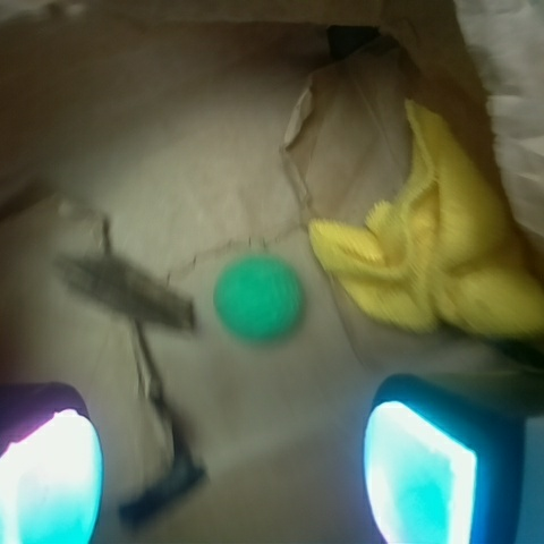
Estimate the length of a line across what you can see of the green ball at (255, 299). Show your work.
True span ≈ 4.2 cm
Opposite edges: (218, 312), (301, 285)
Span in the image = √((301 - 218)² + (312 - 285)²) = 87 px
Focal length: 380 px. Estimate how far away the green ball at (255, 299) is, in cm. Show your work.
Depth = focal length × true span / span in the image = 380 × 4.2 / 87 = 18.3 cm
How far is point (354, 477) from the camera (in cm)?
18.0
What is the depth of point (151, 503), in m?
0.183
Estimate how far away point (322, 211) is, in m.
0.180
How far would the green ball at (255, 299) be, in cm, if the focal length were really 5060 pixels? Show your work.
Depth = focal length × true span / span in the image = 5060 × 4.2 / 87 = 244.3 cm
